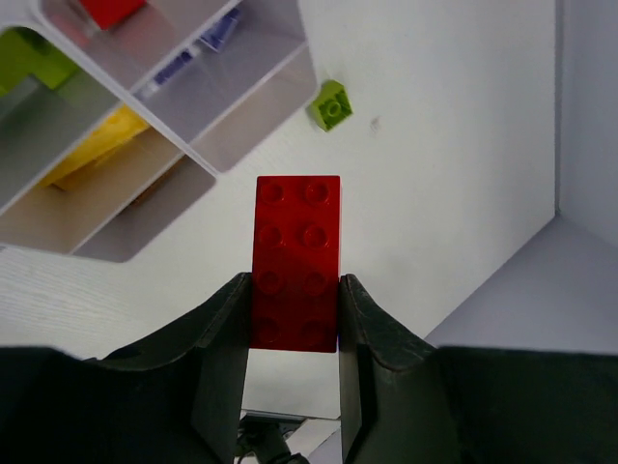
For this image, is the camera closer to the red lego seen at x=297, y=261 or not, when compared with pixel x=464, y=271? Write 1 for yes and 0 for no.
1
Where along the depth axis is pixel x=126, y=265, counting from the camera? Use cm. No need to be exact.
I'd say 35 cm.
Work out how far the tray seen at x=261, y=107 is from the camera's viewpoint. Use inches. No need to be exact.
Around 11 in.
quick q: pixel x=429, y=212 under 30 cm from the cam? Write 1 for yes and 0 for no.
0
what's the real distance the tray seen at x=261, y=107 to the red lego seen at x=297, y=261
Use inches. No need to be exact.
That's roughly 7 in.
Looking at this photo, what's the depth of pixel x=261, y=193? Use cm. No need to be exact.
Somewhere near 14 cm.
